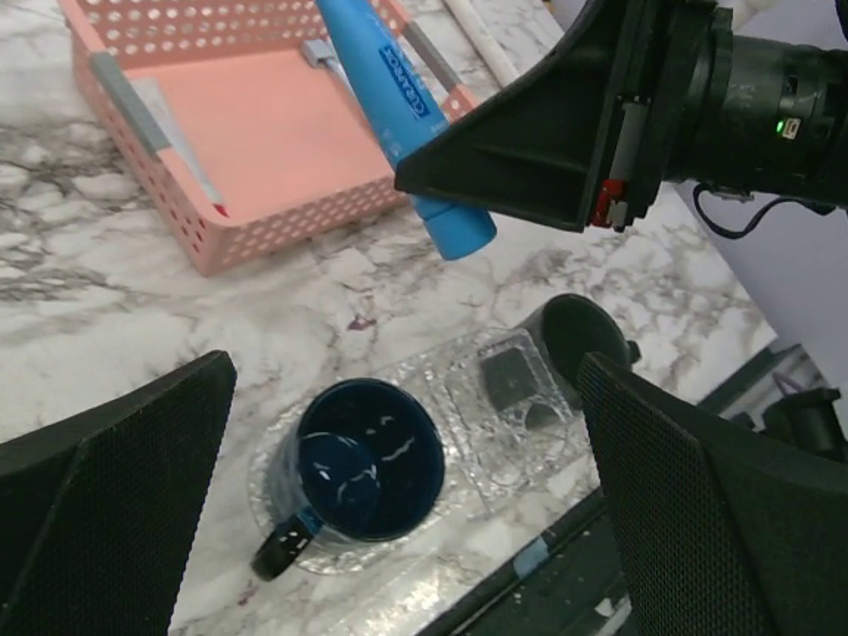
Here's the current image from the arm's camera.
Does a band rising from the image's bottom edge touch the navy mug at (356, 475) before it touches the blue tube? Answer: yes
Reading the image from its top edge downward, does the navy mug come before the blue tube? Answer: no
If the blue tube and the navy mug swapped places, would the blue tube end up farther from the camera than it is now? Answer: yes
If the gripper moved sideways into the navy mug, which side of the gripper, left or right, would trail behind the contact, as the camera sees it? Answer: right
If a function returns true when its first argument is nearer the camera, does `check(the blue tube, the navy mug)` return true? Answer: yes
